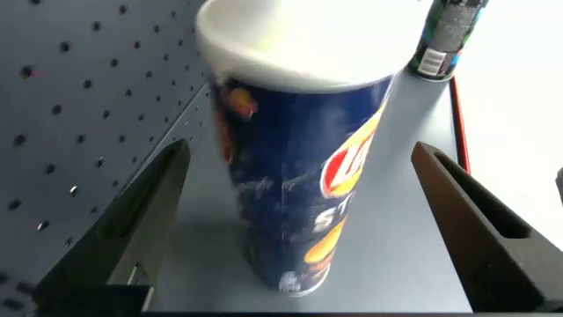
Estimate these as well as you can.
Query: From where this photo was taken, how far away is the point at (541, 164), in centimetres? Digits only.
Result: 32.8
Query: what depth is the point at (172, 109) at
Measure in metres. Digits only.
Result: 0.288
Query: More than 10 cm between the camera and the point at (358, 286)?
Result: Yes.
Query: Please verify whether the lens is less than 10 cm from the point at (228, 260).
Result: No.
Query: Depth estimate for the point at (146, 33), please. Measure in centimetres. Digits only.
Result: 23.3
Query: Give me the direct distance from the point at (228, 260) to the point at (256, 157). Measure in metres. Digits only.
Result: 0.169
